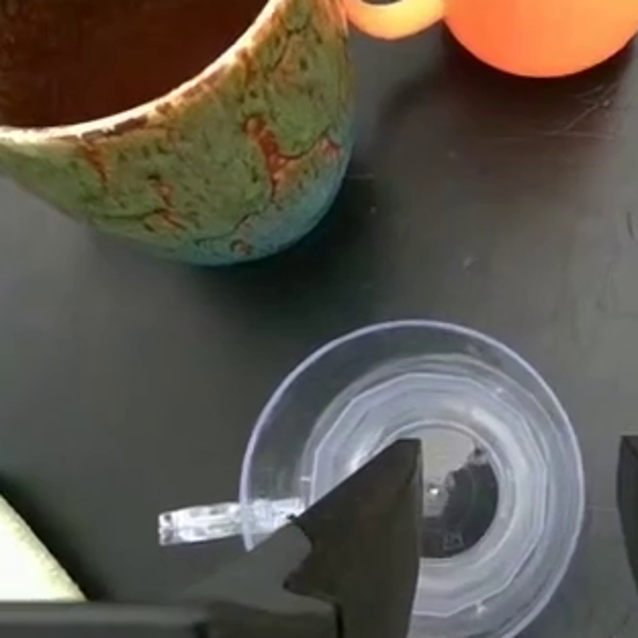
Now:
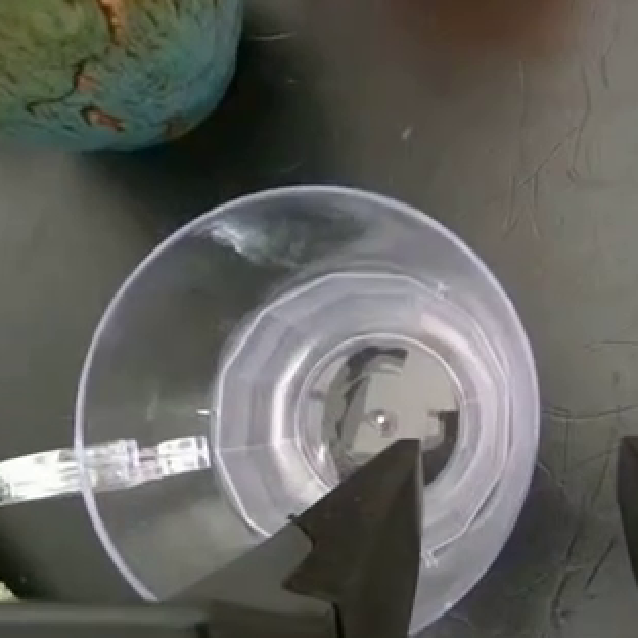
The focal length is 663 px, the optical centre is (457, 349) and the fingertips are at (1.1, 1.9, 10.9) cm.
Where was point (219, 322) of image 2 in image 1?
[312, 409]
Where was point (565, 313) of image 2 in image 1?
[596, 415]
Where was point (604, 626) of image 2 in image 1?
out of view
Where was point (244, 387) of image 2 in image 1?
[330, 459]
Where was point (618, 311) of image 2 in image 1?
out of view
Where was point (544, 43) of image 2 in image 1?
[582, 200]
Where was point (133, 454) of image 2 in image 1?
[268, 511]
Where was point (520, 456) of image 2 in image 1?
[556, 534]
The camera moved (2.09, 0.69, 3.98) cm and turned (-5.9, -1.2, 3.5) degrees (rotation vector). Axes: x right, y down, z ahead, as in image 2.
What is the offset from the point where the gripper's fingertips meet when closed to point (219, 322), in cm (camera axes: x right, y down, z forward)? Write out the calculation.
Same point in image 1: (312, 409)
Lens distortion: small
With the camera's turn undone = (312, 409) rotated by (5.9, 1.2, -3.5) degrees = (329, 349)
Disparity in x = 329 - 219 = 110 px
Pixels from centre = 329 - 457 = -128 px
Depth = (focal length * move right - pixels from centre * move ahead) / disparity = (663 * 2.09 - (-128) * 3.98) / 110 = (1385.67 - (-509.44)) / 110 = 1895.11 / 110 = 17.2 cm
Right of the camera = (x - centre x) * depth / focal length = (219 - 457) * 17.2 / 663 = -6.2 cm
Down from the camera = (y - centre y) * depth / focal length = (322 - 349) * 17.2 / 663 = -0.7 cm
From the fingertips = (right, down, depth) - fingertips = (-6.2, -0.7, 17.2) - (1.1, 1.9, 10.9) = (-7.3, -2.6, 6.3) cm
Between the fingers? no
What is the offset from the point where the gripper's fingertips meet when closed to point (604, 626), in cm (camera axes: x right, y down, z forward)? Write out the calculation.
Same point in image 1: out of view, so can't triangulate
Depth by eye ~ 17.0 cm
Right of the camera = (x - centre x) * depth / focal length = (604 - 457) * 17.0 / 663 = 3.8 cm
Down from the camera = (y - centre y) * depth / focal length = (626 - 349) * 17.0 / 663 = 7.1 cm
From the fingertips = (right, down, depth) - fingertips = (3.8, 7.1, 17.0) - (1.1, 1.9, 10.9) = (2.7, 5.2, 6.1) cm
Between the fingers? no
